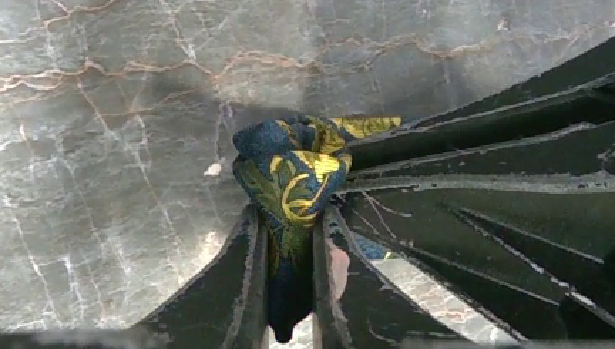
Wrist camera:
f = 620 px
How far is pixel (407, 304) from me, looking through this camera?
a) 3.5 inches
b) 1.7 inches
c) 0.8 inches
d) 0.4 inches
a
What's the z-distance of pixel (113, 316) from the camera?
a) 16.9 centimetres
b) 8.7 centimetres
a
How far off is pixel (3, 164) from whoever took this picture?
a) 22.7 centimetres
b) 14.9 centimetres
b
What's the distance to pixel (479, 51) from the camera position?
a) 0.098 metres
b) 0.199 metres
b
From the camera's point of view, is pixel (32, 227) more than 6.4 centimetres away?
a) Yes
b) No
a
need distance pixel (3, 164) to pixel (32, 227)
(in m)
0.017 metres
